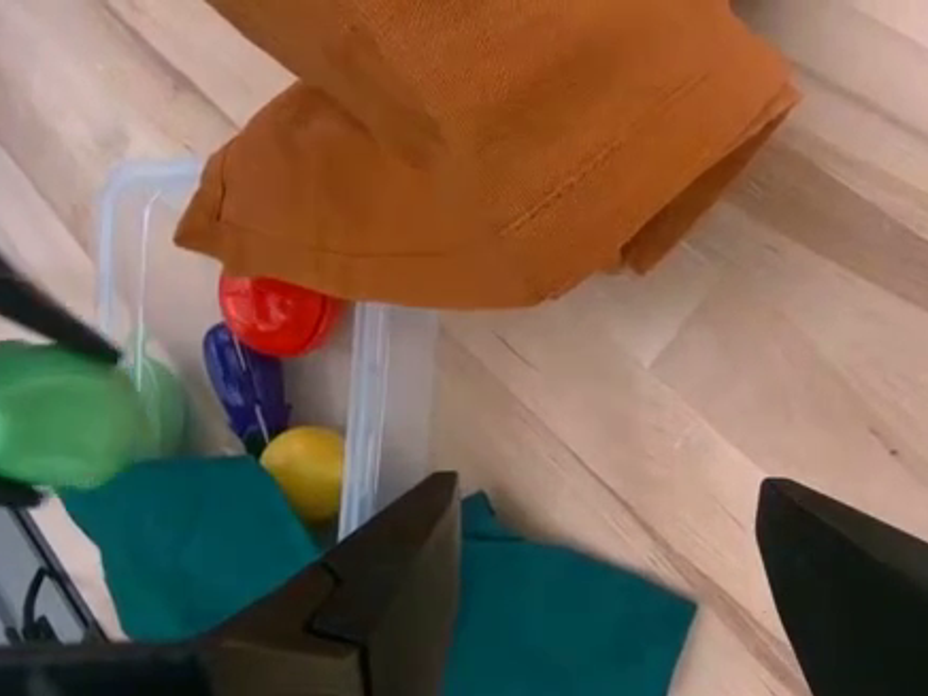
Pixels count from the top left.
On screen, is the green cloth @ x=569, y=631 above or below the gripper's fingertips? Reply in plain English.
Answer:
In the photo, the green cloth @ x=569, y=631 is below the gripper's fingertips.
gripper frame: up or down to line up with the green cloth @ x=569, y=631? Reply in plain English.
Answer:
In gripper coordinates, the vertical direction toward the green cloth @ x=569, y=631 is down.
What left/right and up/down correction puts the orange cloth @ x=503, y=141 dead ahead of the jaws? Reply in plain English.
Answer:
Before approaching the orange cloth @ x=503, y=141, the arm must first move 1.7 cm left and 5.5 cm up.
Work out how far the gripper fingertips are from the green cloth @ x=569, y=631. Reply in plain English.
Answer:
Right now, the green cloth @ x=569, y=631 is 19.4 cm from the gripper tips.
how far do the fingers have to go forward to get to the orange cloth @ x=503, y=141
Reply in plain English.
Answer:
In the pointing direction, the distance still to close between the jaws and the orange cloth @ x=503, y=141 is 1.7 cm.
